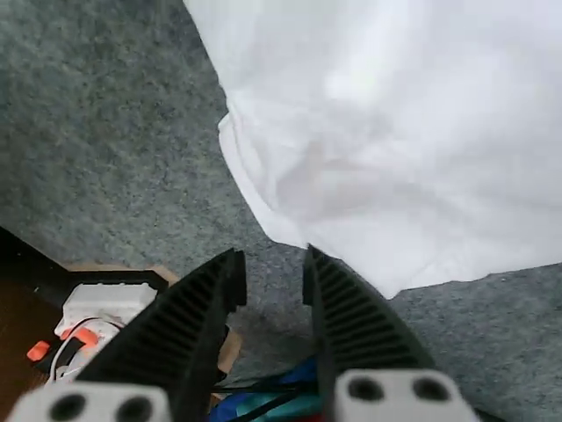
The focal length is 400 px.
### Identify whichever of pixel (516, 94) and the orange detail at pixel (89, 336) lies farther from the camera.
The orange detail at pixel (89, 336).

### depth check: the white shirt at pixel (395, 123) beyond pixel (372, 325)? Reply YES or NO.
YES.

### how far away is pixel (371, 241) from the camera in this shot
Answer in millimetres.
~195 mm.

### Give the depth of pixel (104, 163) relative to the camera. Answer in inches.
~7 in.

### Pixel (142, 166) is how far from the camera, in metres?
~0.19 m.

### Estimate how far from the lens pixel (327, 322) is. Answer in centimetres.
~10 cm.

